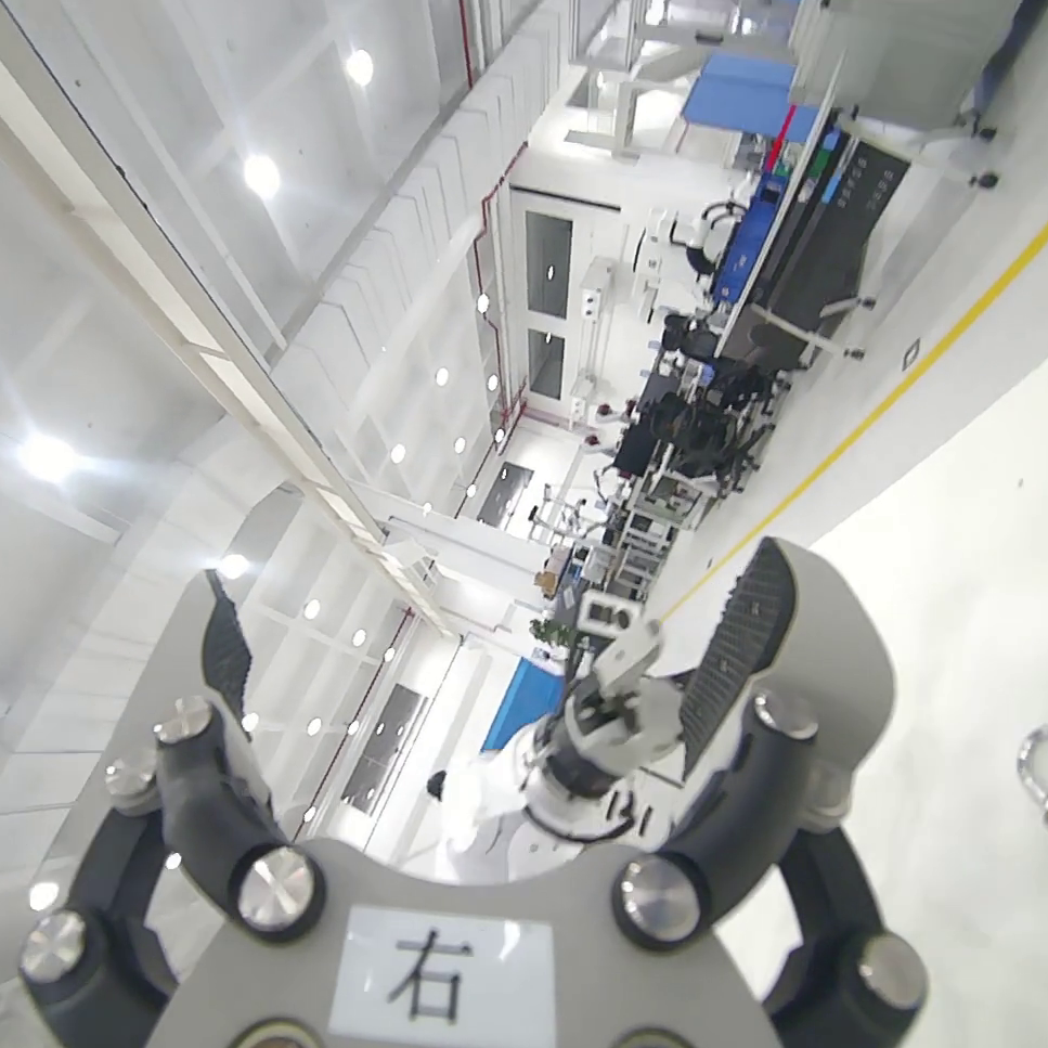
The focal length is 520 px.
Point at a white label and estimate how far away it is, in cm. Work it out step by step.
Position in the image: (421, 978)
Opposite edges: (340, 970), (553, 991)
Apparent span = √((553 − 340)² + (991 − 970)²) = 214 px
Physical span ≈ 2.1 cm
Distance = focal length × physical span / apparent span = 520 × 2.1 / 214 = 5.1 cm
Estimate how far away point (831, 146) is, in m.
2.378
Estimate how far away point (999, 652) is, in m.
0.308
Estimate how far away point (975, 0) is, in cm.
177.0
